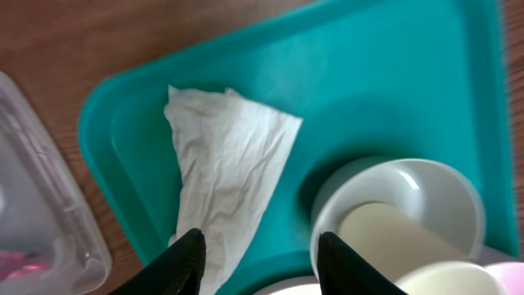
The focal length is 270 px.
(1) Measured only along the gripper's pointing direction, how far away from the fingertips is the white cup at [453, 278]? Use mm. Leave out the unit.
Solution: 27
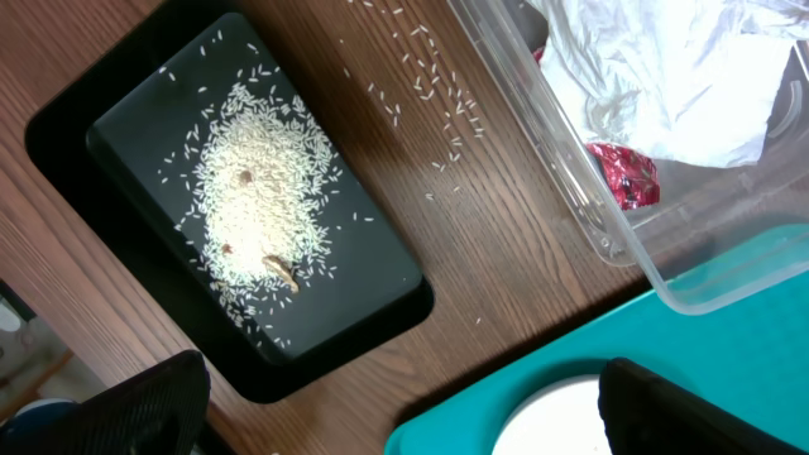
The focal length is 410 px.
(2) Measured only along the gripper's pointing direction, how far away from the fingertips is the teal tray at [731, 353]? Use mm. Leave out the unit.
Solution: 193
